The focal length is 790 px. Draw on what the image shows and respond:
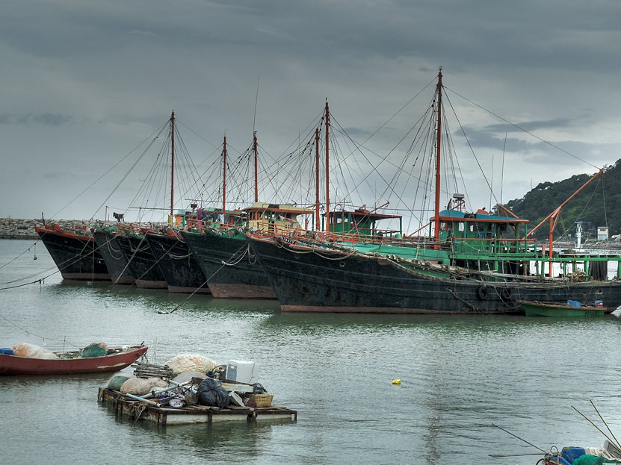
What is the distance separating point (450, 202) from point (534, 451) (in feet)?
96.9

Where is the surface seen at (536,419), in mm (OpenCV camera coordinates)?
(5362, 4442, 18999)

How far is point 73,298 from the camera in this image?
47128 millimetres

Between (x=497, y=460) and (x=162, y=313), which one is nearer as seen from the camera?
(x=497, y=460)

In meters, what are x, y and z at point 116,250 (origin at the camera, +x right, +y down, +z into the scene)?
(-13.85, 1.28, 56.00)

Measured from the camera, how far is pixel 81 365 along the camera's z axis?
21879 millimetres

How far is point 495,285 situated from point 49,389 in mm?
25455

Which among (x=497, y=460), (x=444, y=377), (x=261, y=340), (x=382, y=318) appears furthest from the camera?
(x=382, y=318)

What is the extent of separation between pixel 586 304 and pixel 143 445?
107 feet

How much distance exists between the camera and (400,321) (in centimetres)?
3692

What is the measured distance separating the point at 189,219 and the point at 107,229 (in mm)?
12582

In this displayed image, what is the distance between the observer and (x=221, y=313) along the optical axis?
3970 cm

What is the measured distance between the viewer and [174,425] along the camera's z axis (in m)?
16.7

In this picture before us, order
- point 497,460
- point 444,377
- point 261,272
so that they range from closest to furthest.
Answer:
point 497,460 < point 444,377 < point 261,272

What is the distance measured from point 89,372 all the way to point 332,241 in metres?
19.7

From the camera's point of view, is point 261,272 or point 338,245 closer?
point 338,245

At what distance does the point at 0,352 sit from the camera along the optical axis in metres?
21.1

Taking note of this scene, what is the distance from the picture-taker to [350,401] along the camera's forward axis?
66.1 ft

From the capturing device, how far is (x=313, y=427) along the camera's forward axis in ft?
57.0

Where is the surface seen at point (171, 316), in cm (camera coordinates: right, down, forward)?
(-668, 406, 3782)

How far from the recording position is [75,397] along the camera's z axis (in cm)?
1951

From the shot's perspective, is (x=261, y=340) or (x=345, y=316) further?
(x=345, y=316)

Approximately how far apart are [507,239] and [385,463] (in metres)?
29.5
